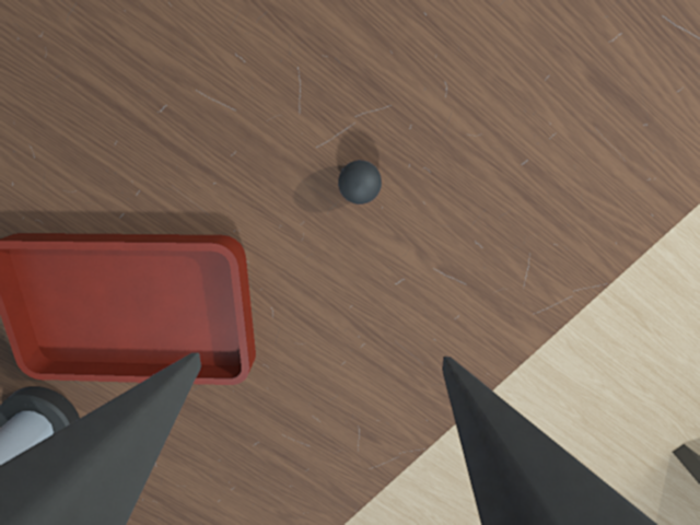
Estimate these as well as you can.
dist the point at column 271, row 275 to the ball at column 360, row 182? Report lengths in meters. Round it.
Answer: 0.15 meters.
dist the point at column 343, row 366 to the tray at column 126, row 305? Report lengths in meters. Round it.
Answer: 0.25 meters.
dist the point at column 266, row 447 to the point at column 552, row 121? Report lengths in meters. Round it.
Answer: 0.48 meters.
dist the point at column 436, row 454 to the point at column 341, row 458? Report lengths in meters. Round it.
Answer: 1.27 meters.
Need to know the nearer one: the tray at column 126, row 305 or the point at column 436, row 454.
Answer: The tray at column 126, row 305.
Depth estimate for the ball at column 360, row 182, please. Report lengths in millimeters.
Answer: 364 millimeters.
